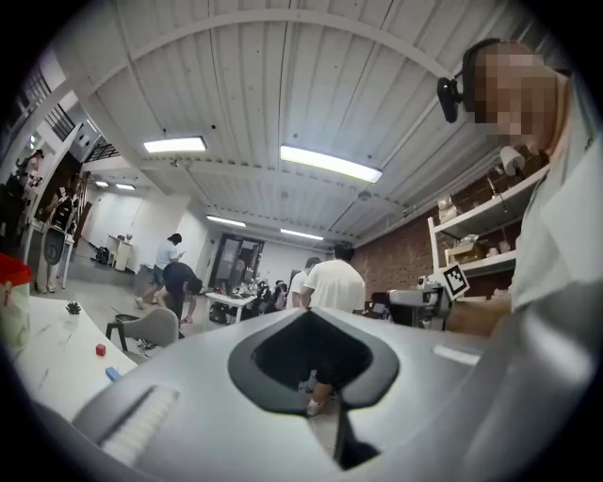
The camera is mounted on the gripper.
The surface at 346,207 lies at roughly 2.96 m from the camera.
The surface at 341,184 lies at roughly 2.35 m from the camera.
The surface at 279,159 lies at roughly 2.02 m from the camera.
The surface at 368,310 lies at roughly 2.76 m from the camera.
